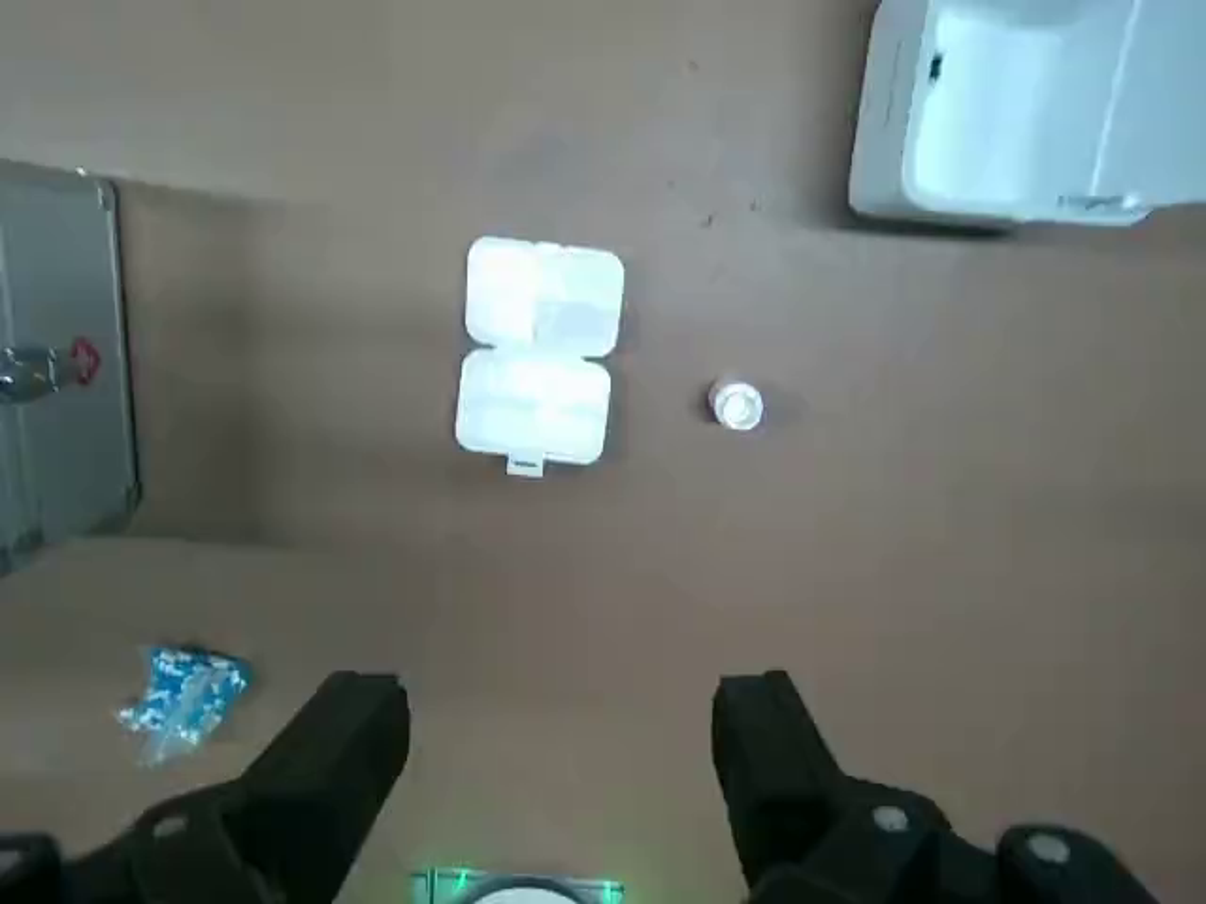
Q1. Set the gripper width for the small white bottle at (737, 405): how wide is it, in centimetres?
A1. Looks like 3.8 centimetres.

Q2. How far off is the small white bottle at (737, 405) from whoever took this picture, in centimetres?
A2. Around 50.6 centimetres.

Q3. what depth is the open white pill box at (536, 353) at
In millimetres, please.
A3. About 531 millimetres.

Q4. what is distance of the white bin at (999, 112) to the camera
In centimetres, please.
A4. Roughly 49.7 centimetres from the viewpoint.

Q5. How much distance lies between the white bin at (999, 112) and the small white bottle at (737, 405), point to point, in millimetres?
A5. Best guess: 271 millimetres.

